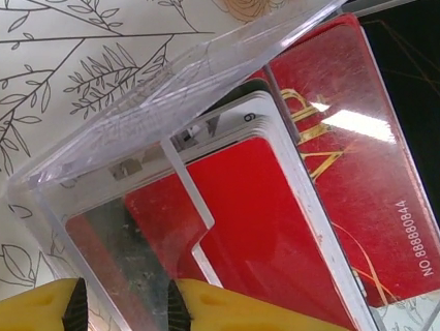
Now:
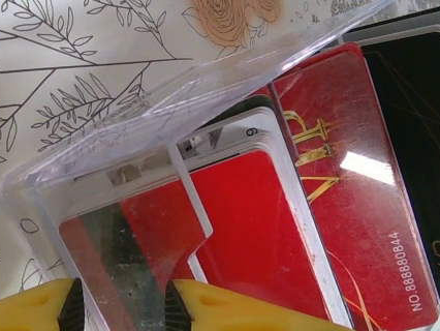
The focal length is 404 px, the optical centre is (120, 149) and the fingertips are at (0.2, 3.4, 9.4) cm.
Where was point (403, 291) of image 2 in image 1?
[413, 257]
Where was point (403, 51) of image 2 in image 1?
[408, 17]
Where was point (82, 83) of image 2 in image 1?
[109, 52]
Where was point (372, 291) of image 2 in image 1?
[382, 259]
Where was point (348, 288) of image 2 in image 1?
[358, 258]
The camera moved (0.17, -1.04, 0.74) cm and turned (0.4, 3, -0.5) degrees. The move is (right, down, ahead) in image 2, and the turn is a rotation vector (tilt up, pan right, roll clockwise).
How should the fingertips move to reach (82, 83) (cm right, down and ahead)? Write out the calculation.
Match in image 1: (109, 52)
Lens distortion: small
Corrected for the turn = (109, 52) rotated by (-0.4, -3, 0.5) degrees = (89, 55)
Disparity in y = 55 - 83 = -28 px
Pixels from centre = 55 - 149 = -94 px
Depth = (focal length * move down - pixels from centre * move ahead) / disparity = (404 * (-1.04) - (-94) * 0.74) / (-28) = (-420.16 - (-69.56)) / (-28) = -350.6 / (-28) = 12.5 cm
Right of the camera = (x - centre x) * depth / focal length = (82 - 120) * 12.5 / 404 = -1.2 cm
Down from the camera = (y - centre y) * depth / focal length = (83 - 149) * 12.5 / 404 = -2.0 cm
Offset = (right, down, depth) - fingertips = (-1.2, -2.0, 12.5) - (0.2, 3.4, 9.4) = (-1.4, -5.4, 3.1) cm
Would closing now pinch that exact spot? no
